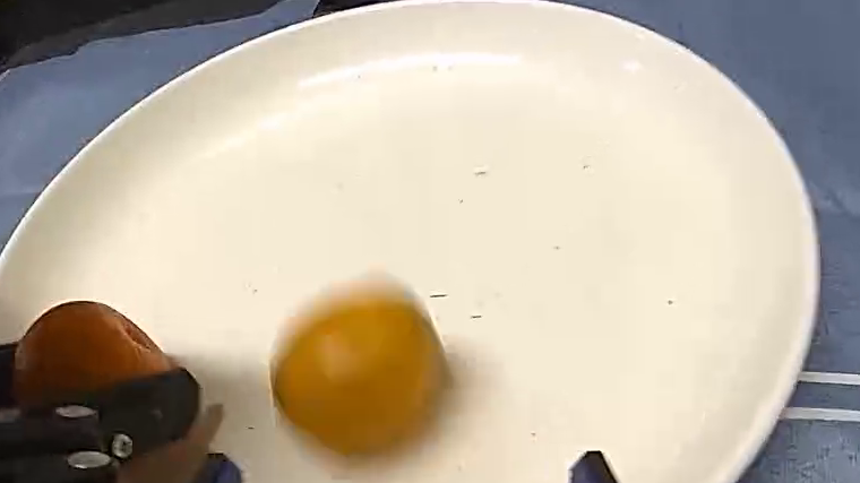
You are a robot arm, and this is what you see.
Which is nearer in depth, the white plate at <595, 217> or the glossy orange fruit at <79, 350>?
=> the glossy orange fruit
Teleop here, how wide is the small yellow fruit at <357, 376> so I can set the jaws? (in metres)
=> 0.040m
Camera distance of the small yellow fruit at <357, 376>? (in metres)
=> 0.152m
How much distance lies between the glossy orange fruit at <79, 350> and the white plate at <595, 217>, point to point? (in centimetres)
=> 15.2cm
